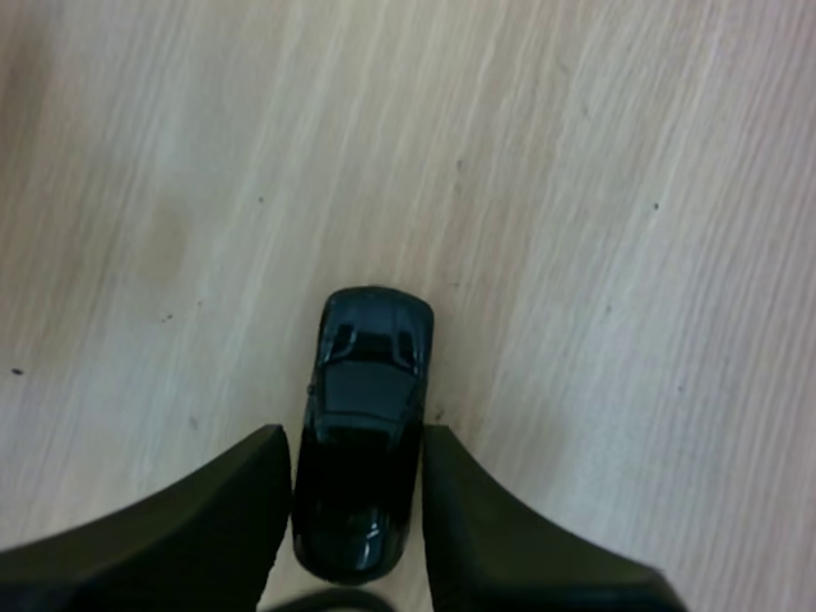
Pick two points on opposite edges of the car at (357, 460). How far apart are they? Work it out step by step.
True span ~ 6.5 cm
Edge pixels: (340, 582), (383, 287)
Apparent span = sqrt((383 - 340)**2 + (582 - 287)**2) = 298 px
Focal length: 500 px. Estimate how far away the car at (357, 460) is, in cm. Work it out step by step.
Distance from the camera = focal length * true span / apparent span = 500 * 6.5 / 298 = 10.9 cm
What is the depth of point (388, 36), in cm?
12.9
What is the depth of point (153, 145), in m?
0.131
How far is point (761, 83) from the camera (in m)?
0.127
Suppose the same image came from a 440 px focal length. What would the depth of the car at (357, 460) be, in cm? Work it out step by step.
Distance from the camera = focal length * true span / apparent span = 440 * 6.5 / 298 = 9.6 cm
